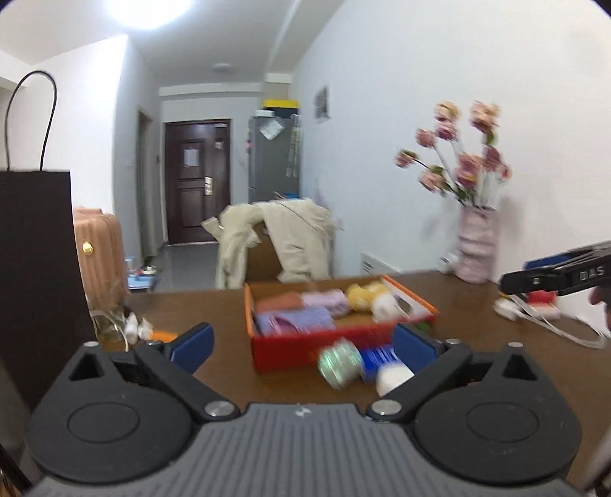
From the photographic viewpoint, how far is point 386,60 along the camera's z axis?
125.6cm

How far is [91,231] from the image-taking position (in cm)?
47.0

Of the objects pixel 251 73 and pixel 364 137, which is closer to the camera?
pixel 364 137

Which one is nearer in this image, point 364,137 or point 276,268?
point 276,268

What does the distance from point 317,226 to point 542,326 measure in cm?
101.0

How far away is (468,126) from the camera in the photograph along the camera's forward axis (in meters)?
0.84

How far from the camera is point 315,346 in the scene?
1.381 ft

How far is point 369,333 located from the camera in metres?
0.44

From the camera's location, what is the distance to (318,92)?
232.4 centimetres

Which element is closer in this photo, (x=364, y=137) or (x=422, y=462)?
(x=422, y=462)

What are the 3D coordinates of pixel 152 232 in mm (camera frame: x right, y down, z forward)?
(-2235, -329, 3749)

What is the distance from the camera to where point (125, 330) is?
0.47 metres

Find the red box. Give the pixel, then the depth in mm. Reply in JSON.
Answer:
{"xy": [298, 350], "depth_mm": 417}

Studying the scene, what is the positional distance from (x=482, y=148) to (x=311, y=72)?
7.521ft

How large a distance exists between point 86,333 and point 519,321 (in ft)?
2.83

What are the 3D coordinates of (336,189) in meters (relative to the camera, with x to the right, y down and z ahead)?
(0.242, -0.506, 2.158)

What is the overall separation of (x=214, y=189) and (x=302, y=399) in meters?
4.62

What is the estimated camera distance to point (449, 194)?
1.00m
